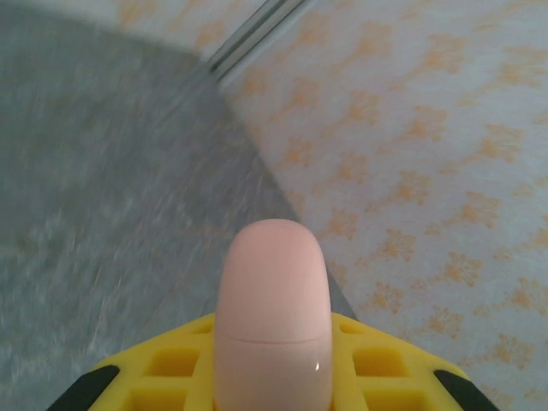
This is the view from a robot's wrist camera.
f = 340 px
* **the spot at pixel (x=473, y=355) depth (from camera):** 515 mm
* **the spot at pixel (x=299, y=60) depth (from camera):** 532 mm
* **range to the spot at pixel (x=249, y=258):** 62 mm
